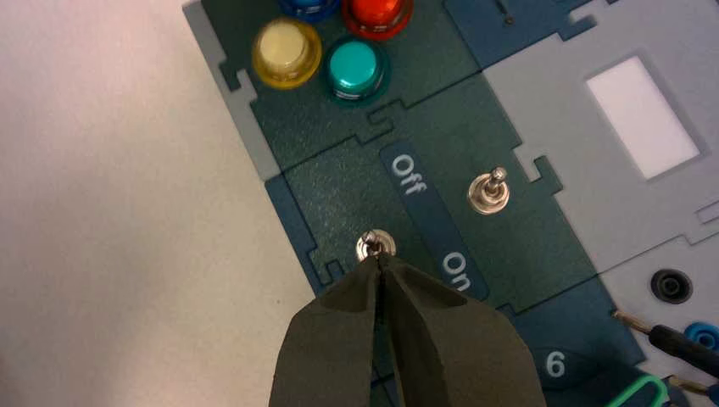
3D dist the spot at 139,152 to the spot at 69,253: 9.0 cm
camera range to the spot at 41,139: 27.4 cm
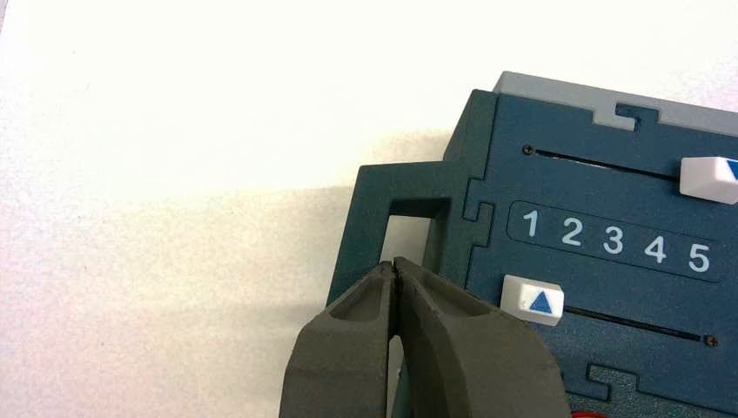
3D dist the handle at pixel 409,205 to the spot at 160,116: 18.4 cm
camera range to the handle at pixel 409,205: 14.4 cm
